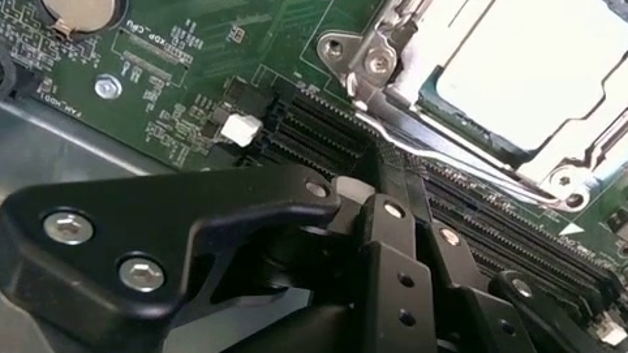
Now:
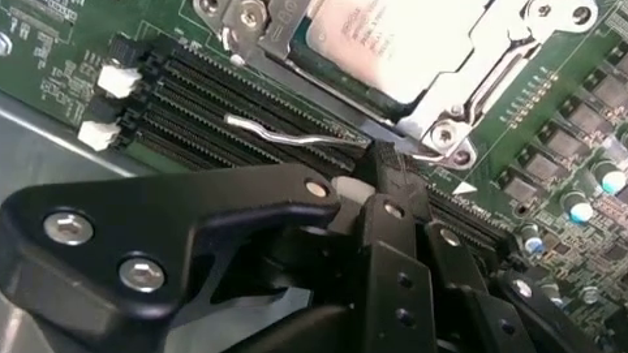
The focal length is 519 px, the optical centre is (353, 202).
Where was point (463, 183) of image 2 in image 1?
[571, 224]
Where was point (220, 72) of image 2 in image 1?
[337, 116]
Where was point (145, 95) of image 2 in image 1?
[265, 143]
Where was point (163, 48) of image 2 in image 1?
[287, 95]
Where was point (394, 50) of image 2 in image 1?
[522, 97]
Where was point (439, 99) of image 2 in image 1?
[563, 145]
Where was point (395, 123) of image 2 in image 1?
[515, 168]
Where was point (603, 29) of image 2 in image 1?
out of view
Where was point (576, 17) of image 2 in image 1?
out of view
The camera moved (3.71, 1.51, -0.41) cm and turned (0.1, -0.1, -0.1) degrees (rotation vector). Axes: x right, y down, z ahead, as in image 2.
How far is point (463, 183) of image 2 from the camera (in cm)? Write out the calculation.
In image 1: (571, 224)
Lens distortion: small
Without the rotation = (571, 224) rotated by (-0.1, 0.1, 0.1) degrees = (572, 225)
Shift in x = 572 - 463 = 109 px
Pixels from centre = 572 - 353 = 219 px
Depth = (focal length * move right - pixels from centre * move ahead) / shift = (519 * 3.71 - 219 * (-0.41)) / 109 = (1925.49 - (-89.79)) / 109 = 2015.28 / 109 = 18.5 cm
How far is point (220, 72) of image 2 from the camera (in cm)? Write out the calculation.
In image 1: (337, 116)
Lens distortion: small
Without the rotation = (337, 116) rotated by (-0.1, 0.1, 0.1) degrees = (338, 117)
Shift in x = 338 - 220 = 118 px
Pixels from centre = 338 - 353 = -15 px
Depth = (focal length * move right - pixels from centre * move ahead) / shift = (519 * 3.71 - (-15) * (-0.41)) / 118 = (1925.49 - 6.15) / 118 = 1919.34 / 118 = 16.3 cm
